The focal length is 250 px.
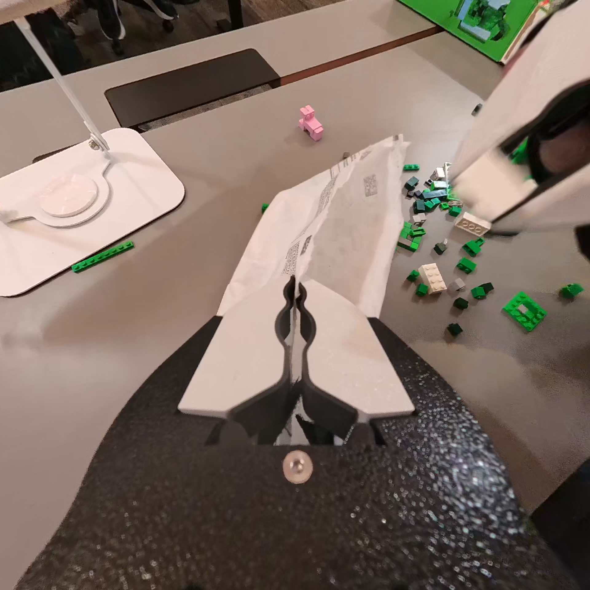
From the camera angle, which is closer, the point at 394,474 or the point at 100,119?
the point at 394,474

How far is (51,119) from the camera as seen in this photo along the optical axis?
0.350 meters

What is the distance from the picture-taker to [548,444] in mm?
222

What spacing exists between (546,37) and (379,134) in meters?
0.327

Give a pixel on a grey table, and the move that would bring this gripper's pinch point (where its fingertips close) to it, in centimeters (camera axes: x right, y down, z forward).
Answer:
(175, 303), offset (-12.5, 1.8, 11.5)

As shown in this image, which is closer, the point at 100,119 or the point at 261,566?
the point at 261,566

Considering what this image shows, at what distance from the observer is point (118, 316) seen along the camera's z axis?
252mm

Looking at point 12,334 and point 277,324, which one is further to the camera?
point 12,334

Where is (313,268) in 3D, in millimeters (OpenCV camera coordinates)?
(9, -13, 125)

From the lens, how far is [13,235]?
27.7 centimetres

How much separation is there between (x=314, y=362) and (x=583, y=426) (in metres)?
0.316

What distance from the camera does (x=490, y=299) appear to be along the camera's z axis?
271 millimetres

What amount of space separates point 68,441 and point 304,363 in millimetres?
260

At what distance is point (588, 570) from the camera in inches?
7.89

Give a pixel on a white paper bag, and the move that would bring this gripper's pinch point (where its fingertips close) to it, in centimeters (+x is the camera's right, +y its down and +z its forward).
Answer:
(335, 223), offset (2.1, -2.8, -1.5)

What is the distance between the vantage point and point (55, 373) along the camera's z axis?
231 millimetres

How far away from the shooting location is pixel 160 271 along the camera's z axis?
272 mm

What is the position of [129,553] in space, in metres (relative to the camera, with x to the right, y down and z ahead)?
(-0.026, 0.041, 0.039)

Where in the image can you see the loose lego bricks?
(447,242)

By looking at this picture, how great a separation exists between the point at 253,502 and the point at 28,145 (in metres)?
0.510
